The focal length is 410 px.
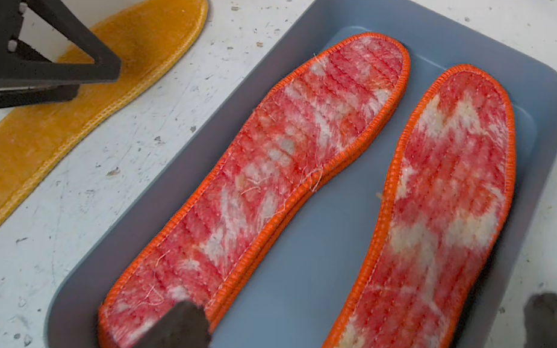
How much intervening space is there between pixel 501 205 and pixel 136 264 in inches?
8.32

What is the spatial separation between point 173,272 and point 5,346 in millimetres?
96

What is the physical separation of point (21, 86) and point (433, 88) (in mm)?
253

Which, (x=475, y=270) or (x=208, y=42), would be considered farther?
(x=208, y=42)

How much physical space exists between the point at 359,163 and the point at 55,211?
19.7 centimetres

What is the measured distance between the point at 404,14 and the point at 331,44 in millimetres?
62

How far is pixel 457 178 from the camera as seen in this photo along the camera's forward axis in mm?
236

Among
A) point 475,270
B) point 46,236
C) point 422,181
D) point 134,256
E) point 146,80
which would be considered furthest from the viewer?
point 146,80

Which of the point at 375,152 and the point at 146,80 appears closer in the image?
the point at 375,152

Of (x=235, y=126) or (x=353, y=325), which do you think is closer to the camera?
(x=353, y=325)

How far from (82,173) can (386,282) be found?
8.38 inches

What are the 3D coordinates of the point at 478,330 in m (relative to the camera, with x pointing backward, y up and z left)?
(-0.207, -0.074, -0.103)

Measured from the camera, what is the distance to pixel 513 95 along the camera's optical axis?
0.261m

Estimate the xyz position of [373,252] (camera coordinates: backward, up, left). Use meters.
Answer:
(-0.230, -0.040, -0.054)

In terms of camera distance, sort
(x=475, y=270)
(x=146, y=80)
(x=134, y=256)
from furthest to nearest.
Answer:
1. (x=146, y=80)
2. (x=134, y=256)
3. (x=475, y=270)

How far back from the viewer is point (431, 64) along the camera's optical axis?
28.9cm

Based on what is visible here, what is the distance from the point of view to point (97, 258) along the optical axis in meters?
0.245

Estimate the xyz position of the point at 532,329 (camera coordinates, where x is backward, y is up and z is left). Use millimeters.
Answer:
(-90, -33, -58)

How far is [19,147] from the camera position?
31.6cm

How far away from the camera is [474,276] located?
0.703 feet

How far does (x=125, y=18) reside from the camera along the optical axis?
355 millimetres

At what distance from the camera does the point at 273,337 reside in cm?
24.4

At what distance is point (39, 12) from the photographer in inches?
10.38
